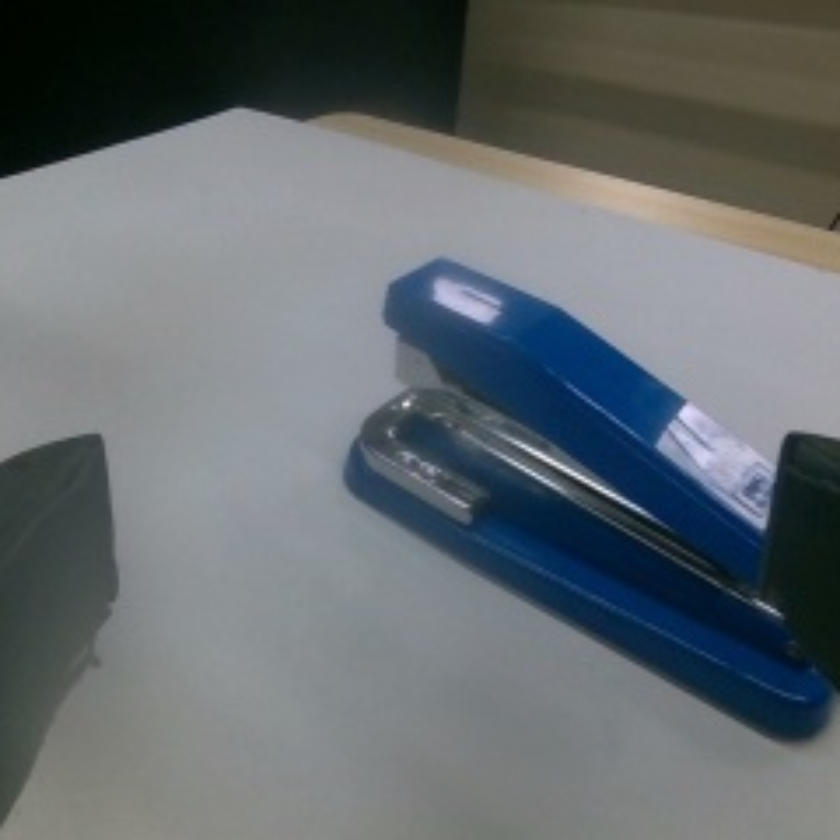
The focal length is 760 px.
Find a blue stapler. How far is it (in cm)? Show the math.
Location: (537, 456)
Edge pixels: (548, 606), (674, 392)
Span in pixels = sqrt((674 - 548)**2 + (606 - 392)**2) = 248 px
Actual span ~ 5.8 cm
Depth = focal length * actual span / span in pixels = 760 * 5.8 / 248 = 17.8 cm
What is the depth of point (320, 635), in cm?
18.1
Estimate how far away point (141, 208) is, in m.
0.400
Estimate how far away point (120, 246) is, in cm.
36.1
